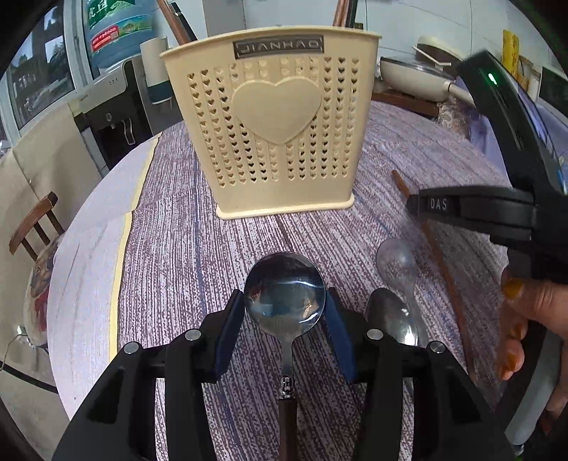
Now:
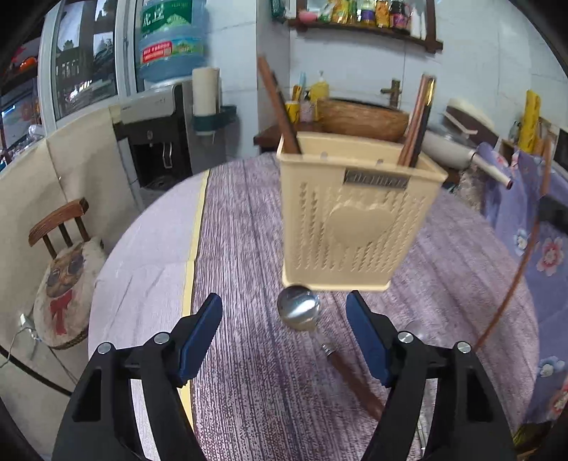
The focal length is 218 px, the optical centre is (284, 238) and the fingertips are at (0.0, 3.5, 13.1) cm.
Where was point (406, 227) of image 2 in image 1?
[345, 105]
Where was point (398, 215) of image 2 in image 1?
[326, 88]
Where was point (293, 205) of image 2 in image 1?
[188, 104]
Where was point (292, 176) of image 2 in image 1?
[176, 69]
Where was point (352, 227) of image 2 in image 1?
[267, 113]
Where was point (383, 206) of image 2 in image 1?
[299, 77]
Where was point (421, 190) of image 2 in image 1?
[347, 51]
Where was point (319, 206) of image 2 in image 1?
[217, 96]
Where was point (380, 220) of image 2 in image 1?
[301, 96]
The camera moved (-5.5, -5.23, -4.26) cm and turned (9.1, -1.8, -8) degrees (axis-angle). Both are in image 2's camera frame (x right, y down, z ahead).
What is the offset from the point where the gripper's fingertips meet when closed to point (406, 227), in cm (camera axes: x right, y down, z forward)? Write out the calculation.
In image 1: (345, 105)
Lens distortion: too large to triangulate
Estimated depth ≈ 17.5 cm
Right of the camera ≈ 11.0 cm
Down from the camera ≈ -1.0 cm
Offset = (right, down, depth) - fingertips = (11.0, -1.0, 17.5) - (0.0, 3.5, 13.1) = (11.0, -4.5, 4.4) cm
Between the fingers? no
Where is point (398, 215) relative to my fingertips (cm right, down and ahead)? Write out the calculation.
In image 1: (326, 88)
Lens distortion: too large to triangulate
Estimated depth ≈ 16.8 cm
Right of the camera ≈ 9.7 cm
Down from the camera ≈ -1.9 cm
Offset = (right, down, depth) - fingertips = (9.7, -1.9, 16.8) - (0.0, 3.5, 13.1) = (9.7, -5.4, 3.7) cm
Between the fingers? no
